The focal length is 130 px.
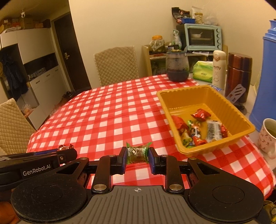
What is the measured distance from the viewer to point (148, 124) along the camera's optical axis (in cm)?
41.2

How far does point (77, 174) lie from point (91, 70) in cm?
162.6

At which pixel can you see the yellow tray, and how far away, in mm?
(174, 96), 441 mm

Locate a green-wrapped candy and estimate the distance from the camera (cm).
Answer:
[138,152], 13.3 cm

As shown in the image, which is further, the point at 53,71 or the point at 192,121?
the point at 53,71

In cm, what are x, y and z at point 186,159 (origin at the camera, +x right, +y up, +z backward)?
(11.5, -9.6, -27.9)

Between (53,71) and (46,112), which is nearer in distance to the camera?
(46,112)

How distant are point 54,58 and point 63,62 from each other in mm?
285

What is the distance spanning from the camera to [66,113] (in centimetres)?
59.2

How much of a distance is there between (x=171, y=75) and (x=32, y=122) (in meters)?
2.26

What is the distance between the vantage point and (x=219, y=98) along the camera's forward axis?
0.37m

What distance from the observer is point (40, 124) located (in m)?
1.90

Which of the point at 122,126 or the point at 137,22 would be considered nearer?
the point at 122,126

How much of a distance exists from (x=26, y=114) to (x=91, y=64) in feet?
4.97

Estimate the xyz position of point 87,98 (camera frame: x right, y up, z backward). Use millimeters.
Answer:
(-278, 112, -676)

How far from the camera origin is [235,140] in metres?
0.26

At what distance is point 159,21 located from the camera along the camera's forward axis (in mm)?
1168

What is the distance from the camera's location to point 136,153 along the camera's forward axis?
0.432ft

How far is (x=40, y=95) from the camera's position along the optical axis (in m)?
1.93
